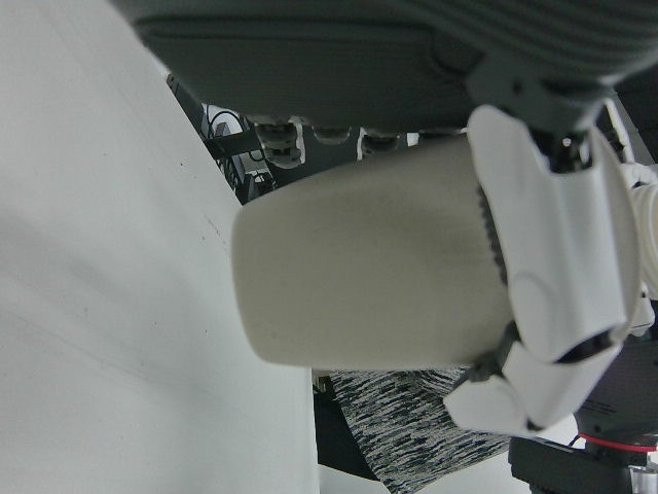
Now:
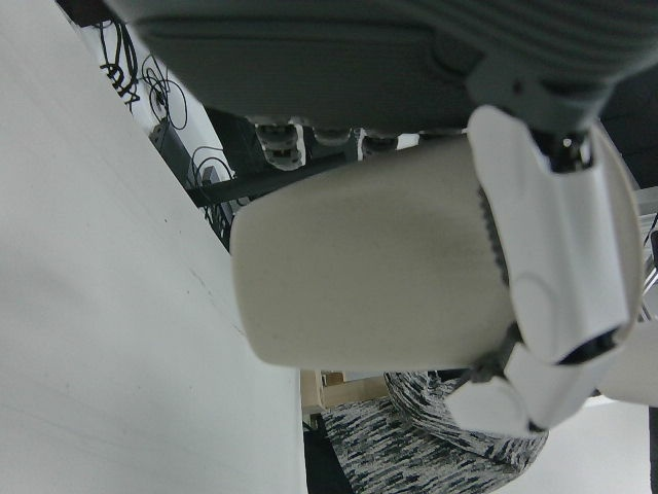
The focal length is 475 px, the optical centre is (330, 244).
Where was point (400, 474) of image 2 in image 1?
[408, 436]
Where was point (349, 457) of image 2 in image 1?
[357, 419]
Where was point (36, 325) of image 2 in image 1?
[55, 247]
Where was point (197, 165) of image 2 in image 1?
[211, 118]
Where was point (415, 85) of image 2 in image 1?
on the gripper
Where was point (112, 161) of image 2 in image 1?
[128, 95]
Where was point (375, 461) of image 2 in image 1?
[383, 423]
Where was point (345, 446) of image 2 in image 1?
[354, 408]
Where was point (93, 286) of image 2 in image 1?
[110, 218]
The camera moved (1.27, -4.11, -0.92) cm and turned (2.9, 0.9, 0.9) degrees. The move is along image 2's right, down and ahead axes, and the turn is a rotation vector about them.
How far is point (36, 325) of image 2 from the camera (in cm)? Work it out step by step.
In image 1: (55, 247)
Lens distortion: small
With the camera's turn undone = (55, 247) rotated by (-2.9, -0.9, -0.9) degrees = (45, 276)
Parallax in y = 276 − 325 = -49 px
Pixels from centre = 276 − 244 = 32 px
Depth = (focal length × move down − pixels from centre × move ahead) / parallax = (475 × (-4.11) − 32 × (-0.92)) / (-49) = (-1952.25 − (-29.44)) / (-49) = -1922.81 / (-49) = 39.2 cm
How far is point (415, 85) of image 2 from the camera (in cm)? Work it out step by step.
In image 1: it moves with the camera, so can't triangulate
Depth by eye ≈ 8.0 cm
